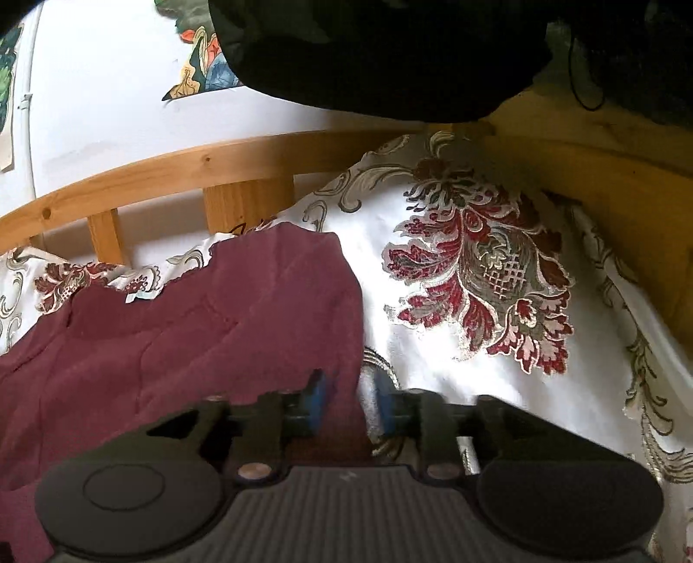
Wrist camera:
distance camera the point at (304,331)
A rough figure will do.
Approx. 18 cm
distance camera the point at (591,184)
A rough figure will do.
Approx. 22 cm
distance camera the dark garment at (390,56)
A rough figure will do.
Approx. 14 cm
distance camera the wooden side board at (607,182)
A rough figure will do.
Approx. 20 cm
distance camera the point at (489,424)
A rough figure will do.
Approx. 7 cm
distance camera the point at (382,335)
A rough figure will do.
Approx. 19 cm
